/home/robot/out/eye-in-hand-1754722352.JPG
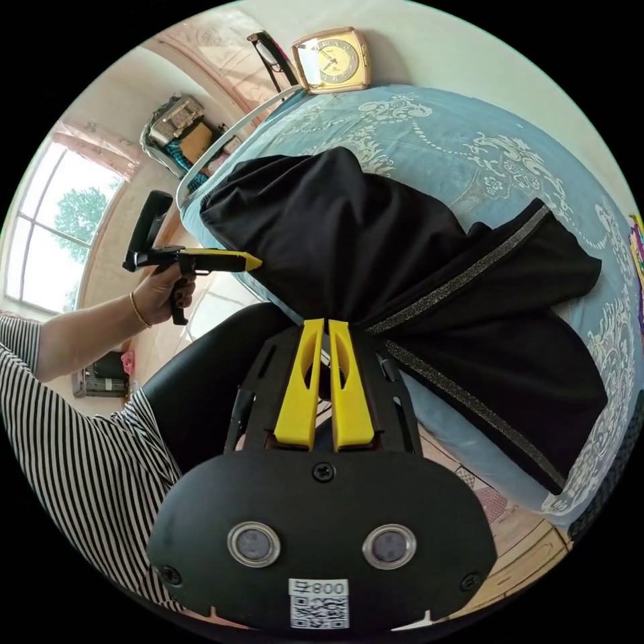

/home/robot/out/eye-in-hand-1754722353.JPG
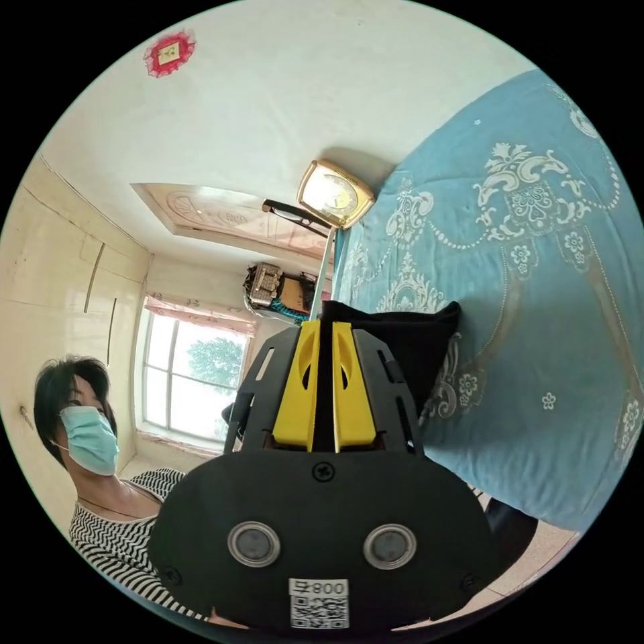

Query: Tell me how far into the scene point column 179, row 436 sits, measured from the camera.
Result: 93.9 inches
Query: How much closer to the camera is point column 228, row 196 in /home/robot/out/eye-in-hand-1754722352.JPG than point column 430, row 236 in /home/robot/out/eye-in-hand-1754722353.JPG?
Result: 2.1 inches
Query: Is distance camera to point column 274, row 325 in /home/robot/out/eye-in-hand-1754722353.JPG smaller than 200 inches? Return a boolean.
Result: true
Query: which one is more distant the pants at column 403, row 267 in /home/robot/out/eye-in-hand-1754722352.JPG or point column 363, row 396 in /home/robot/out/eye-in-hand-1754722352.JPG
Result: the pants at column 403, row 267 in /home/robot/out/eye-in-hand-1754722352.JPG
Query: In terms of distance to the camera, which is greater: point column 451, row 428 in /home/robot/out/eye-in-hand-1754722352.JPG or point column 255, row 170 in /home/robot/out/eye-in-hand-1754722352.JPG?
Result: point column 255, row 170 in /home/robot/out/eye-in-hand-1754722352.JPG
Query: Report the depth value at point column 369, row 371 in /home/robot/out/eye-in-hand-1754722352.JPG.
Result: 3.3 inches
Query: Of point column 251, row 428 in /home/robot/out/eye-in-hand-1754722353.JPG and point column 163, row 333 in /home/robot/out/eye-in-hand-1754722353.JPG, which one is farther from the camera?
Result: point column 163, row 333 in /home/robot/out/eye-in-hand-1754722353.JPG
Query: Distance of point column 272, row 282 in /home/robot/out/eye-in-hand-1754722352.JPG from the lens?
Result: 9.6 inches
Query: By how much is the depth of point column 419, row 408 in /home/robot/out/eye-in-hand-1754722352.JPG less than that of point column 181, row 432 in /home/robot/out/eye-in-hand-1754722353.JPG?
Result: 91.6 inches
